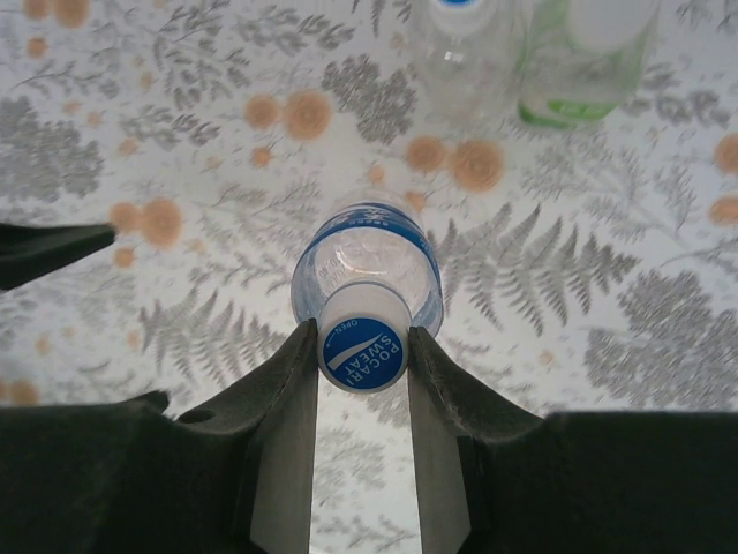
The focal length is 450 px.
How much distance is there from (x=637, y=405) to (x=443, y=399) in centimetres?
32.9

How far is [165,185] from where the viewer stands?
420 mm

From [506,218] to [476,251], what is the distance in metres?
0.034

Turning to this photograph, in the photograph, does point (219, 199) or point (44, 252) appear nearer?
point (44, 252)

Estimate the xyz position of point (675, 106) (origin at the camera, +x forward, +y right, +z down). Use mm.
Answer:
(314, 212, -118)

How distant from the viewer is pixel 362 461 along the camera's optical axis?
0.375 feet

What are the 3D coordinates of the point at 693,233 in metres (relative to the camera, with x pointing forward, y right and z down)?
(0.319, 0.229, -0.029)

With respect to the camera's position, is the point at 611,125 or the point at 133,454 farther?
the point at 611,125

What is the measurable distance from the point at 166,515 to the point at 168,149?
44.2 centimetres

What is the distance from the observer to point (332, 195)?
38.1cm

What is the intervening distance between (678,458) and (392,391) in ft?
0.195

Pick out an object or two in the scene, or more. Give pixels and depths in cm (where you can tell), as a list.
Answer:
- green-tinted bottle (577, 69): 22.8 cm
- clear bottle (461, 47)
- blue-label bottle (367, 271): 16.1 cm

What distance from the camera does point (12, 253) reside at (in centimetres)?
16.9

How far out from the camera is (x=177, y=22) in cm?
39.9

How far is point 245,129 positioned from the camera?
39.4cm

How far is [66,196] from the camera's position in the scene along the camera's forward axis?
17.70 inches

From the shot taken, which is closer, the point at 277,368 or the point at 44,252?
the point at 277,368

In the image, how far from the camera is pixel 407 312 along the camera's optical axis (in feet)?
0.480
